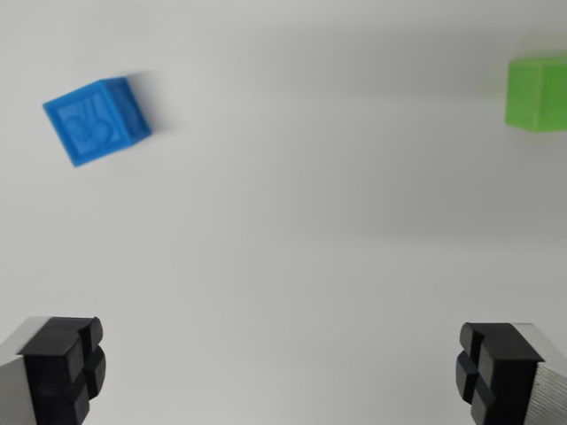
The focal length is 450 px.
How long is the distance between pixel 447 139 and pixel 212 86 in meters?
0.22

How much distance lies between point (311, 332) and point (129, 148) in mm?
259

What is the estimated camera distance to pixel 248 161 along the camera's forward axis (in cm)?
41.7

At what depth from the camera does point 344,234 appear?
438mm

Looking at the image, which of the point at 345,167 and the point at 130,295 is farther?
the point at 130,295

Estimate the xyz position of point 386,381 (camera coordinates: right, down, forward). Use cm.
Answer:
(10.5, 18.3, 49.3)

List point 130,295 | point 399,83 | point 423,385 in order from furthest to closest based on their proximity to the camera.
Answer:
point 423,385, point 130,295, point 399,83

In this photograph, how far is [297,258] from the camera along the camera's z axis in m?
0.45

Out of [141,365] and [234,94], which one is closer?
[234,94]

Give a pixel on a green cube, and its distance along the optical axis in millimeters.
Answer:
(539,94), 344 millimeters

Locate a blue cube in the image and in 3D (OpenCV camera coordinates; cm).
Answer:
[96, 119], at (-15.4, -7.5, 35.9)

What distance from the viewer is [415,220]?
1.419 ft

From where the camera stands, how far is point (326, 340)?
47.7cm

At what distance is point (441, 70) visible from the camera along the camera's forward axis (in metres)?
0.39

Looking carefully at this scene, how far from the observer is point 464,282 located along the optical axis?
45.3cm

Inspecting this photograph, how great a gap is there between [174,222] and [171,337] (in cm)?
13.1

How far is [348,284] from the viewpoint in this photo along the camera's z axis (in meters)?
0.46

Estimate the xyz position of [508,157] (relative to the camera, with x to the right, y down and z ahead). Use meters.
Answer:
(0.198, -0.052, 0.412)

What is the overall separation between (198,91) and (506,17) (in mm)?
267
